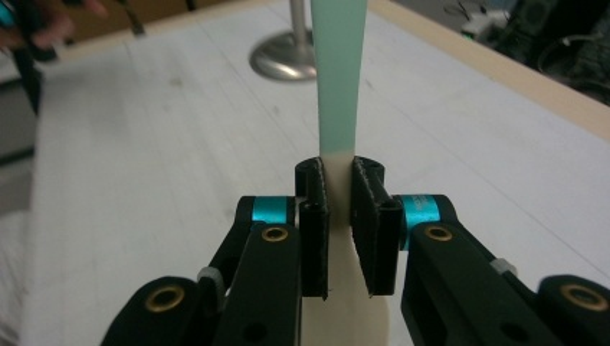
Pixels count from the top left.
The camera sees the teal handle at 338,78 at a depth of 8.2 cm.
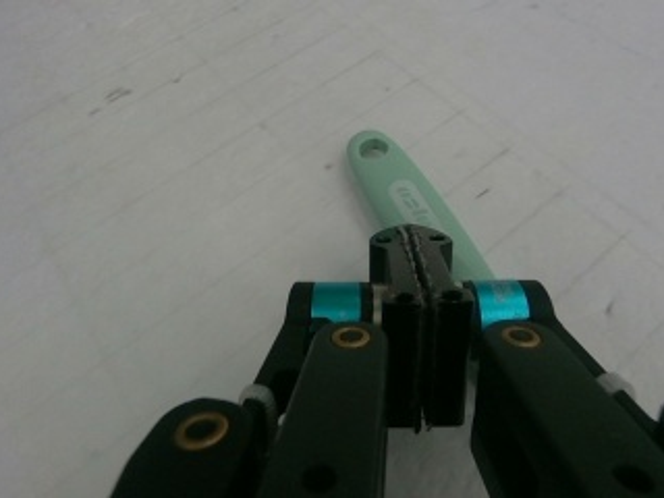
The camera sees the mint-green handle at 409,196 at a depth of 10.6 cm.
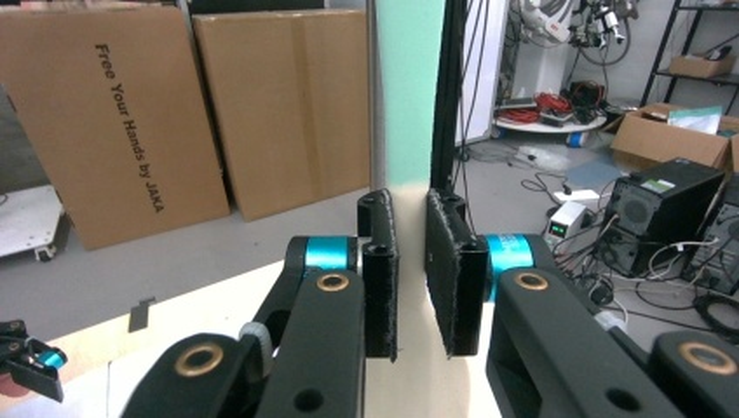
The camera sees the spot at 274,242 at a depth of 170.9 cm.
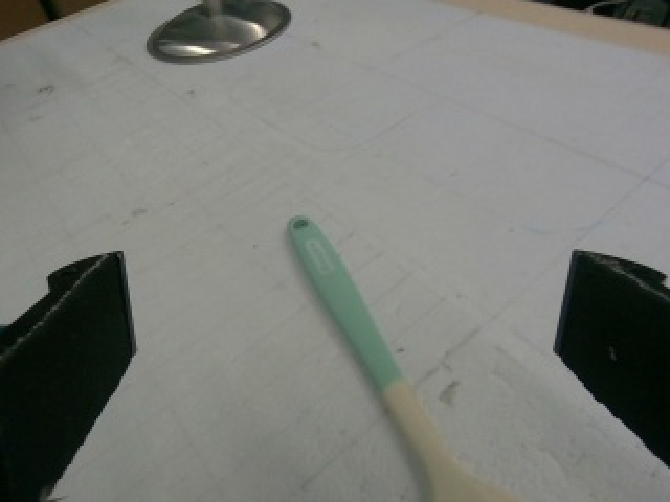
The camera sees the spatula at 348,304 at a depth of 20.5 cm.
